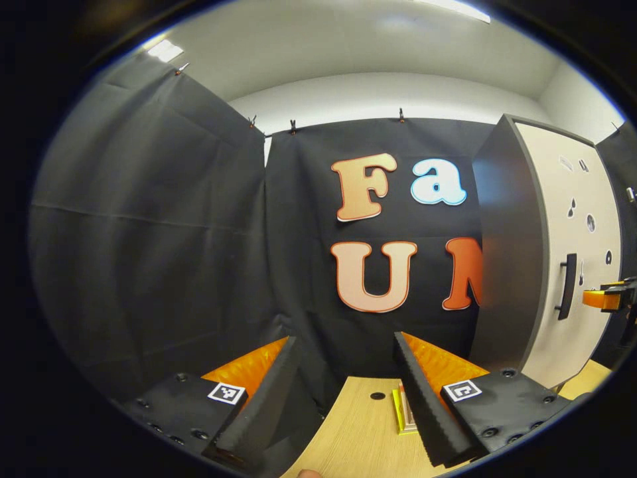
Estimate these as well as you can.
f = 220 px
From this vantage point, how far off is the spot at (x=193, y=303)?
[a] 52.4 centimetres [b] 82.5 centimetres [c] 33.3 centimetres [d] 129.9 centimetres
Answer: a
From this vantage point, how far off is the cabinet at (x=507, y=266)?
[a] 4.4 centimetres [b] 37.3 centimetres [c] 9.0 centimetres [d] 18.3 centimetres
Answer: b
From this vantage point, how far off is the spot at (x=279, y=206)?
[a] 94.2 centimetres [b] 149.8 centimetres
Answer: a
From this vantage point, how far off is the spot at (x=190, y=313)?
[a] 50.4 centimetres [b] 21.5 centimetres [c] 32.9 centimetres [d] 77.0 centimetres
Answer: a
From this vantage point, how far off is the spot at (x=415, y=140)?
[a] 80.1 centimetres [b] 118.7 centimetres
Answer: a
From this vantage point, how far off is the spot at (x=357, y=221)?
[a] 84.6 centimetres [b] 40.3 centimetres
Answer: a
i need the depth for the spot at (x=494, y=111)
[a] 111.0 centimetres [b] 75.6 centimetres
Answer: a
